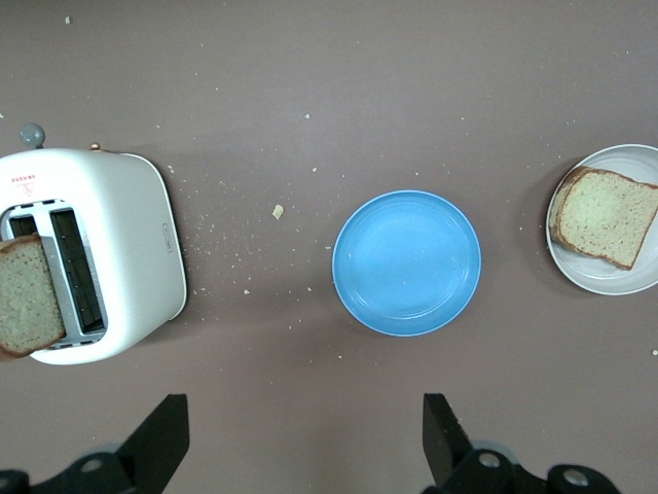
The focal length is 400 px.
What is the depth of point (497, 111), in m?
0.522
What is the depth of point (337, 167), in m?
0.534
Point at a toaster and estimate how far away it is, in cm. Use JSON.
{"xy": [97, 206], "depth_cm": 38.8}
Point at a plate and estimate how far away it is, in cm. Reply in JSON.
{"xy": [407, 259], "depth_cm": 54.7}
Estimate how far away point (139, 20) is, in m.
0.507
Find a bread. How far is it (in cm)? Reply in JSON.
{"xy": [601, 215], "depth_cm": 51.2}
